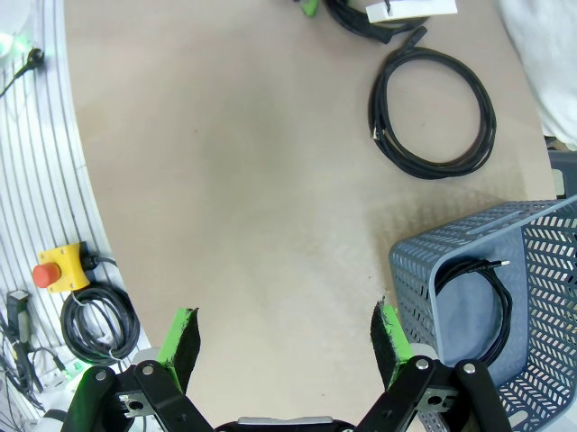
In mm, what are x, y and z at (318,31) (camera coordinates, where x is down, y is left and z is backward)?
(-222, -36, -332)

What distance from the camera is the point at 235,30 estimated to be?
1.074 ft

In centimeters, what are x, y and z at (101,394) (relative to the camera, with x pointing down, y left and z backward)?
(5.0, 5.4, -7.4)

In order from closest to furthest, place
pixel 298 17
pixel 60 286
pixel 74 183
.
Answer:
pixel 298 17 → pixel 60 286 → pixel 74 183

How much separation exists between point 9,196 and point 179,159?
445 millimetres

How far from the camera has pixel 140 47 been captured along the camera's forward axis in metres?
0.324

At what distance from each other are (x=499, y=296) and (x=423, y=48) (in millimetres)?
331

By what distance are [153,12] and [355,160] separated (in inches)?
12.20

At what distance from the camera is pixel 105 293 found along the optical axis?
479 mm

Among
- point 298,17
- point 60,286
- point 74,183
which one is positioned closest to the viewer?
point 298,17

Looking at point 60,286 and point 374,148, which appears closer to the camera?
point 374,148

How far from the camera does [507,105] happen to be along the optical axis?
34.9cm

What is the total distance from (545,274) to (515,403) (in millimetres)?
197

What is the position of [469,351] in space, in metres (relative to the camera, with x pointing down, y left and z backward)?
(0.178, -0.250, -0.376)

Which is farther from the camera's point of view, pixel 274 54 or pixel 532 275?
pixel 532 275

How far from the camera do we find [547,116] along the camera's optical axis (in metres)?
0.335

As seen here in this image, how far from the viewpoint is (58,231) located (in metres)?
0.481

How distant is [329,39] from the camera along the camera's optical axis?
333mm

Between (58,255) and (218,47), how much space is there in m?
0.401

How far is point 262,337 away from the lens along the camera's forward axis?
364mm

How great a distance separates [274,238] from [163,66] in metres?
0.239

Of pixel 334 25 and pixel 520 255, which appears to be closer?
pixel 334 25

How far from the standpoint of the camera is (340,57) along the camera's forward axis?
0.336 metres
